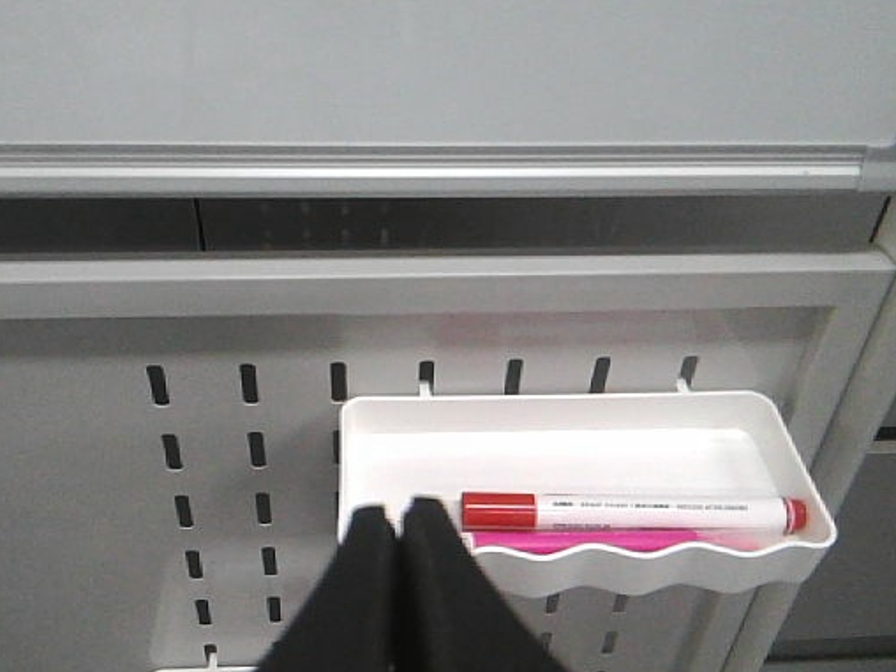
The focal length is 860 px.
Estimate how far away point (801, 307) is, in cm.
37.0
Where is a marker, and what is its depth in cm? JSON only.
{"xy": [489, 512], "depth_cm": 35.3}
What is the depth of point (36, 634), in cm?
48.3
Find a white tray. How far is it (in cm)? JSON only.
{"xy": [701, 445], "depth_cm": 38.8}
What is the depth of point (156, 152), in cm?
30.6
